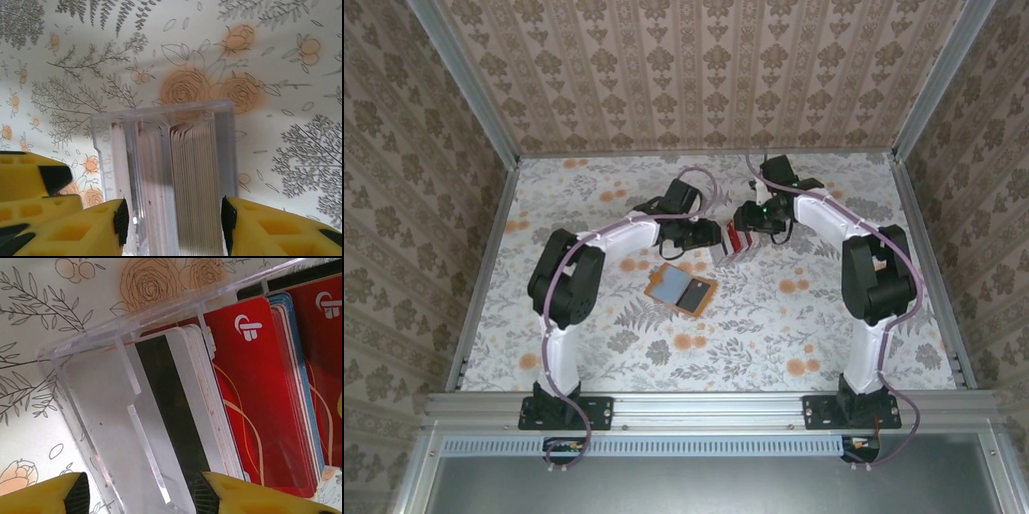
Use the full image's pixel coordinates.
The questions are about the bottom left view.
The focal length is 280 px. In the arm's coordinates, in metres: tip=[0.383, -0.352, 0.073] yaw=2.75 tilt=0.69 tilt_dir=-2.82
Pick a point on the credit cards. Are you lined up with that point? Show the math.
Credit cards: at (256, 397)
Going straight down, the gripper lands at: (86, 450)
Error right in the image ≈ 0.051 m
Error up in the image ≈ 0.028 m
Image right, in the arm's axes = (cos(yaw), sin(yaw)) = (cos(2.75), sin(2.75)) = (-0.924, 0.382)
Image up, in the arm's axes = (-sin(yaw), cos(yaw)) = (-0.382, -0.924)
Move = error right · image right + error up · image up = 0.051 · (-0.924, 0.382) + 0.028 · (-0.382, -0.924) = (-0.058, -0.006) m
Goal = tip + move = (0.383, -0.352) + (-0.058, -0.006) = (0.325, -0.358) m
Length of the move = √((-0.058)² + (-0.006)²) = 0.058 m
Lined up (within 0.02 m)? 0.058 ≥ 0.02, so no
